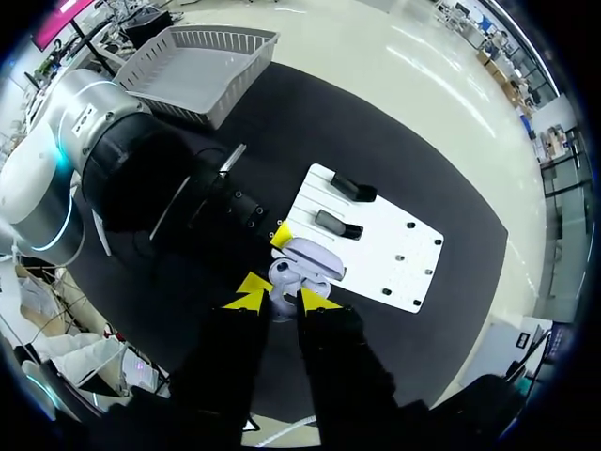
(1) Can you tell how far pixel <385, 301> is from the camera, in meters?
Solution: 0.286 meters
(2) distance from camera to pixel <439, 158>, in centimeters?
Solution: 33.5 centimeters
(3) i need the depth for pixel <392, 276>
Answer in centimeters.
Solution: 29.1 centimeters
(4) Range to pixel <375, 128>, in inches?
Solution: 12.9 inches
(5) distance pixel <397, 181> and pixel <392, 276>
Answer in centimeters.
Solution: 16.7 centimeters
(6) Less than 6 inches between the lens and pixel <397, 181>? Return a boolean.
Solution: False
